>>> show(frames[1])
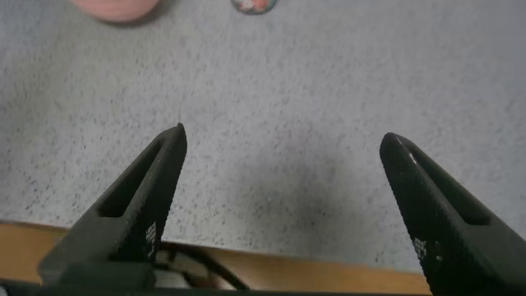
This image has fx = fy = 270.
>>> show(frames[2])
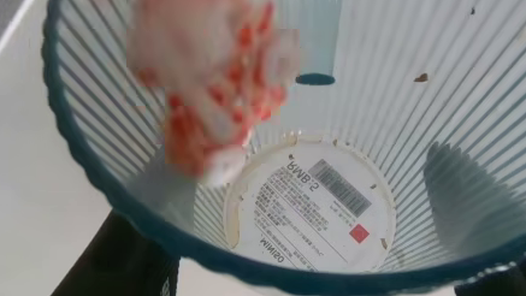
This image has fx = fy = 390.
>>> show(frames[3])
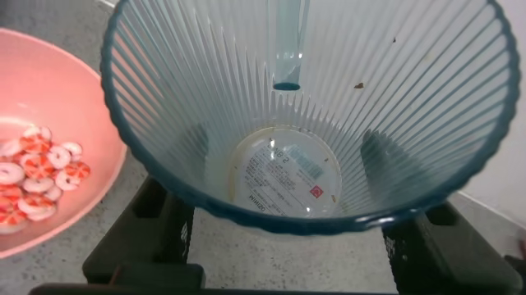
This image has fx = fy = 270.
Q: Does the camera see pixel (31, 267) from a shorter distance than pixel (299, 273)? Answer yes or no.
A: Yes
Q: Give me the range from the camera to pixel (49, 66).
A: It's about 188 mm away.
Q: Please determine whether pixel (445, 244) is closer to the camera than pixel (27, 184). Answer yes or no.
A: Yes
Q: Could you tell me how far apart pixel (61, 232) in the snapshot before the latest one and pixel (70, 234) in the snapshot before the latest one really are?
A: ~8 mm
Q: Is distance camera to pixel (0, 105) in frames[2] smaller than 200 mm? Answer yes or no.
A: No
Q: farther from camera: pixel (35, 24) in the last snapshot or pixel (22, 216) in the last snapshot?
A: I'd go with pixel (35, 24) in the last snapshot.
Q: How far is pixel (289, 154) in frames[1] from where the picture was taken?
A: Maybe 320 mm.
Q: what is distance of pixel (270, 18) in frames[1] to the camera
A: Approximately 405 mm.
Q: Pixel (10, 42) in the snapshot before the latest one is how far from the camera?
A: Roughly 312 mm from the viewpoint.
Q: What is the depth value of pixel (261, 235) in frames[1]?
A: Maybe 283 mm.
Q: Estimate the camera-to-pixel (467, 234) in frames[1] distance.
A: Approximately 72 mm.
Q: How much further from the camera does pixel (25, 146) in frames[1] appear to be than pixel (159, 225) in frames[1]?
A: Around 219 mm, I think.
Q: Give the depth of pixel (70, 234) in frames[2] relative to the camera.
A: Somewhere near 321 mm.
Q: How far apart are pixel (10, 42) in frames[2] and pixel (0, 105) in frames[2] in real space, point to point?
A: Close to 50 mm.
